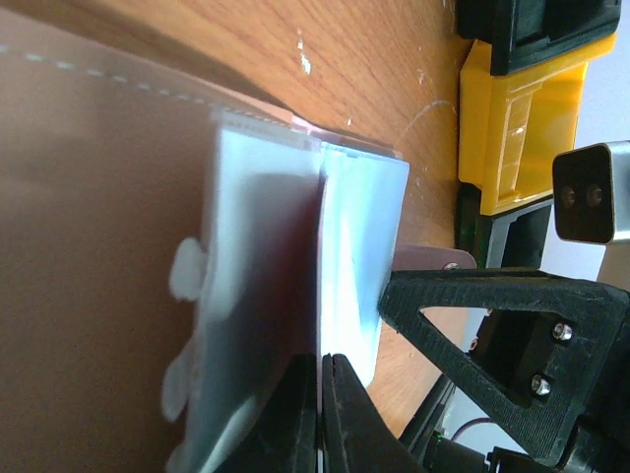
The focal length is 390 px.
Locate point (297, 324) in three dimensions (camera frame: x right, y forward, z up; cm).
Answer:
(-0.4, 10.9, -2.5)

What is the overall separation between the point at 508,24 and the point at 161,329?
0.710 ft

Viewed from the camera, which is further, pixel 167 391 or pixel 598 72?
pixel 598 72

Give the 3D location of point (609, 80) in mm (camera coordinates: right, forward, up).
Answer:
(492, 629, 260)

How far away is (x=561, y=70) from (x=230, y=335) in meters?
0.237

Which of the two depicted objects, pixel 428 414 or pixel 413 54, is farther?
pixel 428 414

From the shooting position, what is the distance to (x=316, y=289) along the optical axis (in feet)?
0.367

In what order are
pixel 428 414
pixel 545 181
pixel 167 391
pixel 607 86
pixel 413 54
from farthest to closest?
pixel 607 86
pixel 428 414
pixel 545 181
pixel 413 54
pixel 167 391

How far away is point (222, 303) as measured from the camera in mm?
81

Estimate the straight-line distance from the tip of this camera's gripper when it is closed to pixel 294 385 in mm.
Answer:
21

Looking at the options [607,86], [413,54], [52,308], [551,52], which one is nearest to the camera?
[52,308]

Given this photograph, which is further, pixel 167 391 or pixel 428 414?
pixel 428 414

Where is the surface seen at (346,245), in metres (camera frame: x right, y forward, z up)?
(0.011, 0.126, -0.003)

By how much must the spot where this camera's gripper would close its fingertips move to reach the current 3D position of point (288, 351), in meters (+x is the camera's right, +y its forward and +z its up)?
(-0.008, 0.012, 0.003)

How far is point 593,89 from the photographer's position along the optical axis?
63.9cm

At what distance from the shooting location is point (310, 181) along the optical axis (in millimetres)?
101

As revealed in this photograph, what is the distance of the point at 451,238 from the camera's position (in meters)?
0.352

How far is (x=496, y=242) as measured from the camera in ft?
1.095

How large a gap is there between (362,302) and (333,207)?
45mm

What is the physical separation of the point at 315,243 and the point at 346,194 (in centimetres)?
2.2

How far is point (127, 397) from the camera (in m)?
0.066

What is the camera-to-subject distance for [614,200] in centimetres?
15.2

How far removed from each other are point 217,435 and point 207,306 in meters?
0.032

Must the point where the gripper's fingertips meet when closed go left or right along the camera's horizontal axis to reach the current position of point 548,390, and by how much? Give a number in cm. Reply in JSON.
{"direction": "right", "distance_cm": 8.2}

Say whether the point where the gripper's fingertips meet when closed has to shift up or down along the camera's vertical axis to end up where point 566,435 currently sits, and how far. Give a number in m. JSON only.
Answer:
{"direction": "down", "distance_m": 0.033}

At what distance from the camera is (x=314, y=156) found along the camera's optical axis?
0.102 m

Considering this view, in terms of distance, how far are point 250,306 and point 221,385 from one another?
0.060 ft
